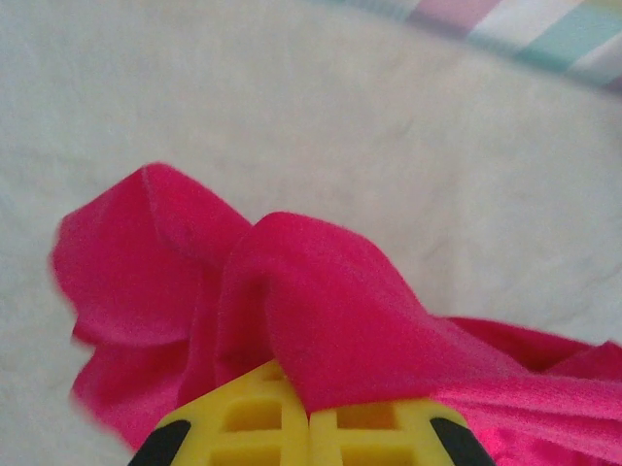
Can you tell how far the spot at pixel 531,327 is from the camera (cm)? 43.4 centimetres
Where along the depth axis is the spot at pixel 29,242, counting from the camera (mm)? 299 millimetres
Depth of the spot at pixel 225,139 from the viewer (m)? 0.364 metres
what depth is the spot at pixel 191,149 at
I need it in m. 0.353 metres
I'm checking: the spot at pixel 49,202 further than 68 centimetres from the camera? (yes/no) no
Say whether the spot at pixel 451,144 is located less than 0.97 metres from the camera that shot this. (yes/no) yes
